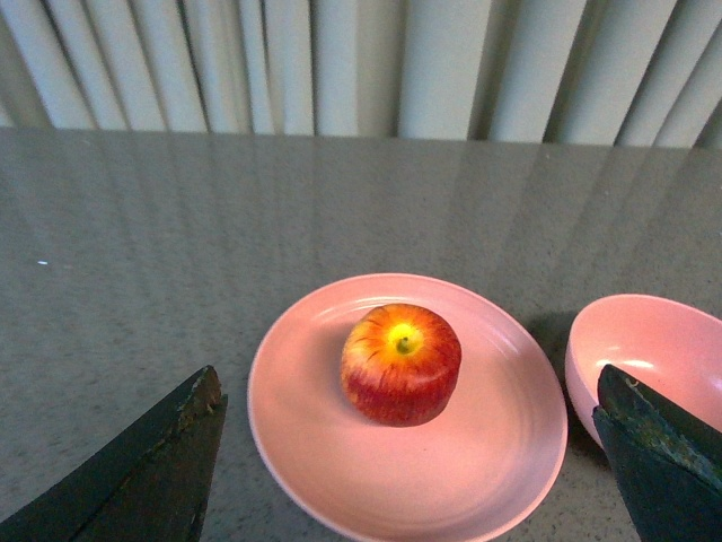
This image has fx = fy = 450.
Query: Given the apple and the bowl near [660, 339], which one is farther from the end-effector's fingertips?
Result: The bowl
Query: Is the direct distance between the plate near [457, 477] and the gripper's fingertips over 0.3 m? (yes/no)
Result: No
